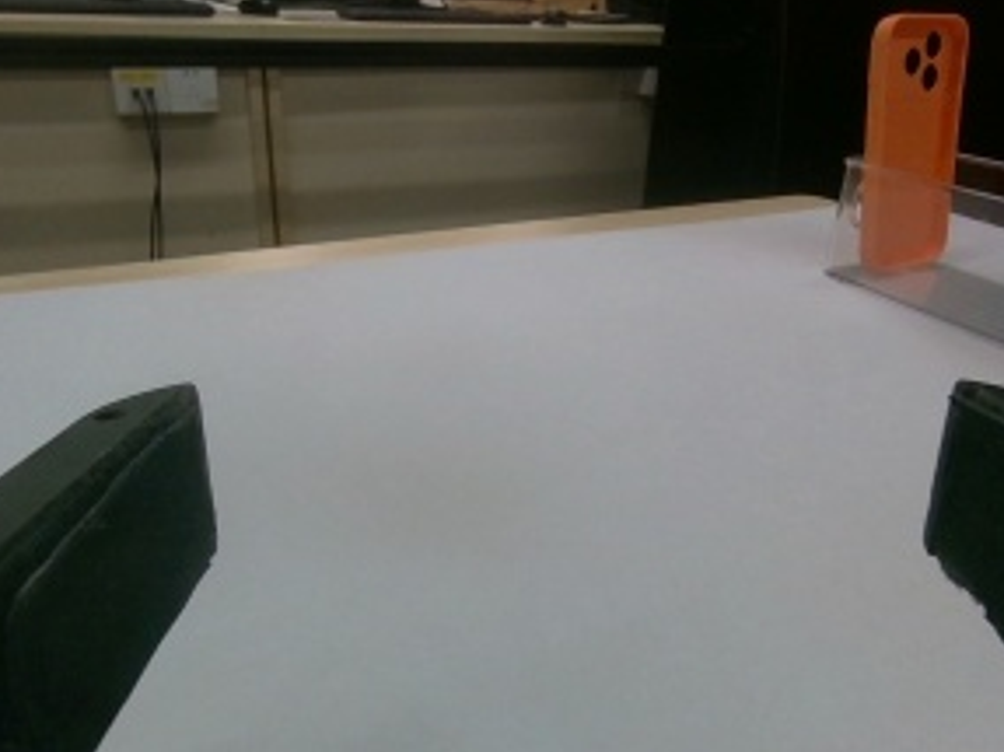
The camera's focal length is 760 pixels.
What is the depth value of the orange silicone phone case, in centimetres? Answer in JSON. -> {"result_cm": 46.1}
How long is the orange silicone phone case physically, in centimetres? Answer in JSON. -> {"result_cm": 15.3}
